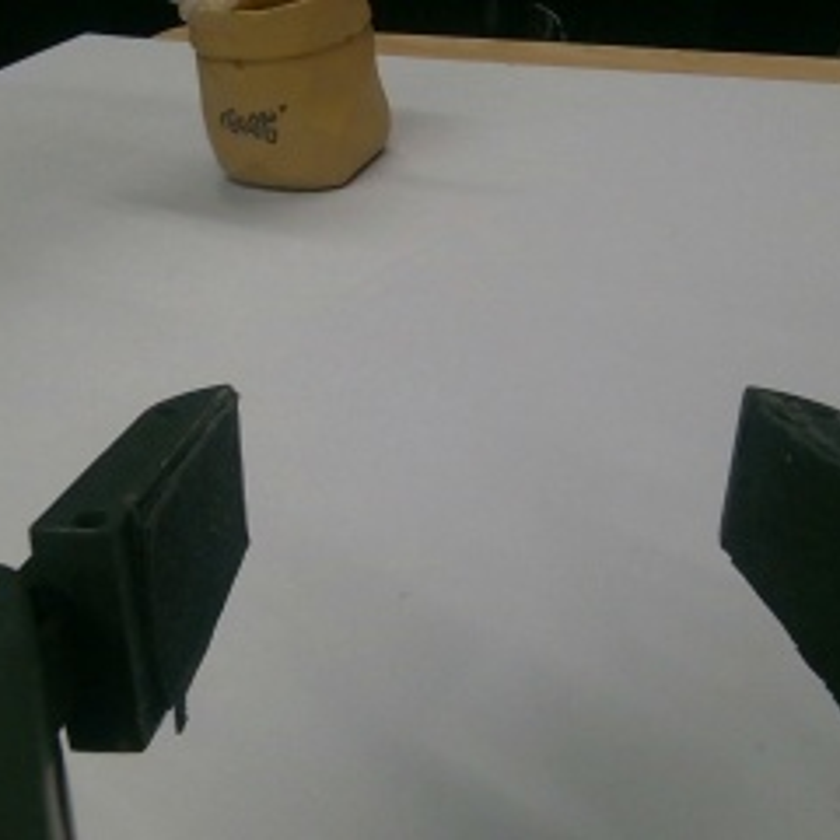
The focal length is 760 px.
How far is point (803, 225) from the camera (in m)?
0.263
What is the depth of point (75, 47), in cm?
58.8
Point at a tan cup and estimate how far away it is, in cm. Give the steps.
Pixel: (295, 106)
Endpoints: (203, 111), (379, 78)
Apparent span = √((379 - 203)² + (111 - 78)²) = 179 px
True span ≈ 7.8 cm
Depth = focal length × true span / apparent span = 760 × 7.8 / 179 = 33.1 cm
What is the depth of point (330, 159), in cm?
32.8
